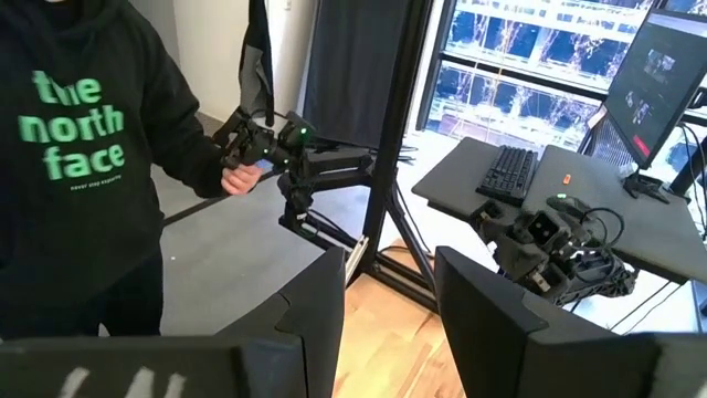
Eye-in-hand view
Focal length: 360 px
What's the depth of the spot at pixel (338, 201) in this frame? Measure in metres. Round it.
2.79
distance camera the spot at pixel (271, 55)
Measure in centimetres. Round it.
279
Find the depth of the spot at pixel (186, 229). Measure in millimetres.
2227
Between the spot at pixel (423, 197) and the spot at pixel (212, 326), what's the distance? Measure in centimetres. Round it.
120
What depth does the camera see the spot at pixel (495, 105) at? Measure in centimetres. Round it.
334
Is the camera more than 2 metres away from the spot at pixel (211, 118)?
yes
